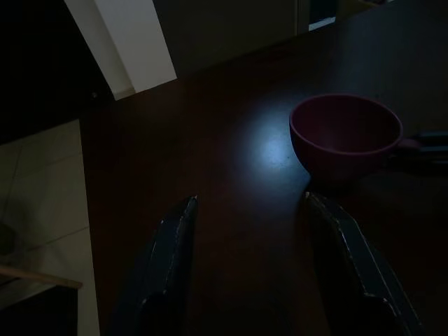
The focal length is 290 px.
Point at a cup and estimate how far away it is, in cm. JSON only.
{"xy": [345, 133], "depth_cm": 29.6}
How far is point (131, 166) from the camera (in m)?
0.340
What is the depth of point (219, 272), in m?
0.232
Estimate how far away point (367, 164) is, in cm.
23.1
